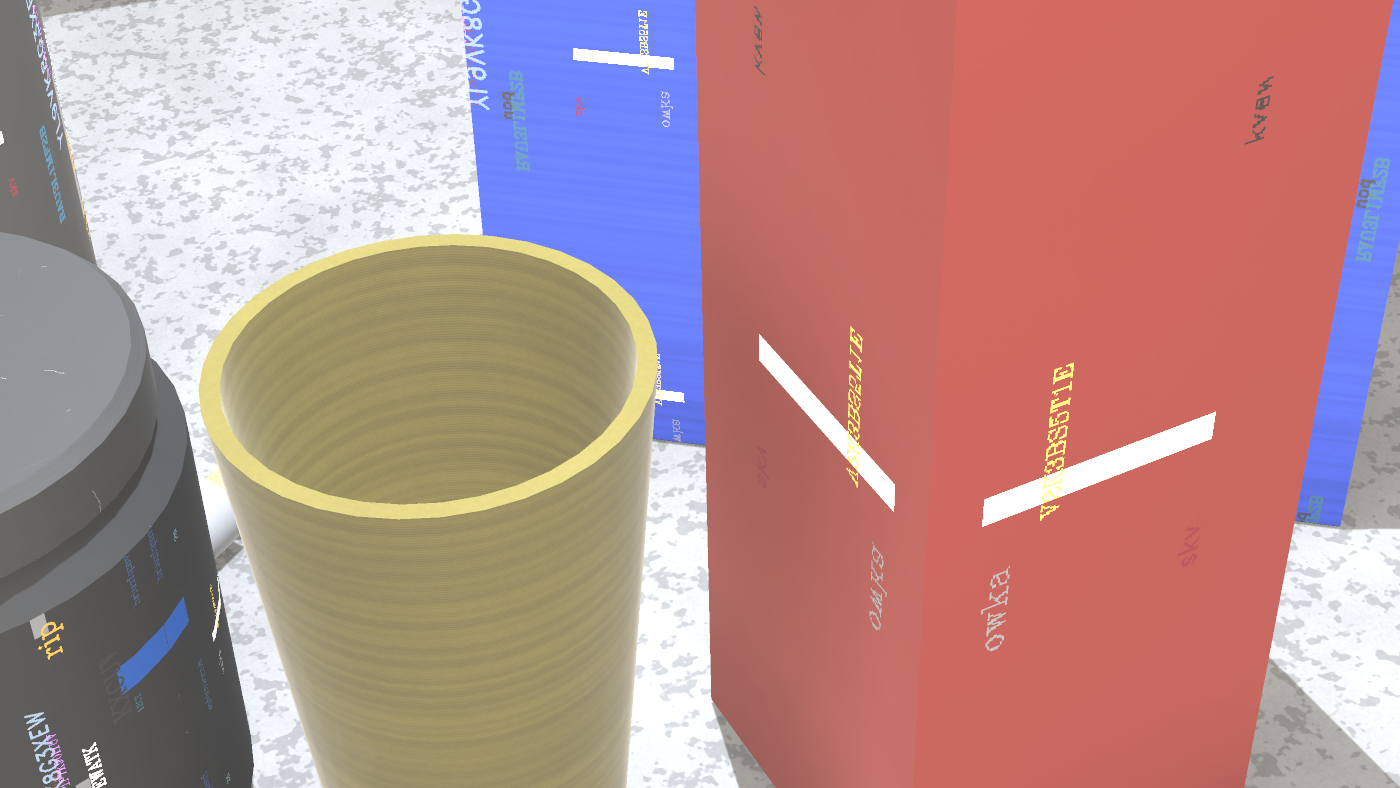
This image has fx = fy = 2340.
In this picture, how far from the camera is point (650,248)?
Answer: approximately 47 centimetres
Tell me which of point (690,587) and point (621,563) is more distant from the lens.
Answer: point (690,587)
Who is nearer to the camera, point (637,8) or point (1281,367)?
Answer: point (1281,367)
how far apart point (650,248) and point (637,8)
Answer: approximately 5 centimetres
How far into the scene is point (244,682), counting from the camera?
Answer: approximately 45 centimetres
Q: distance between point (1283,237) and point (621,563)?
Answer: approximately 11 centimetres
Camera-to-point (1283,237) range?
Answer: approximately 33 centimetres
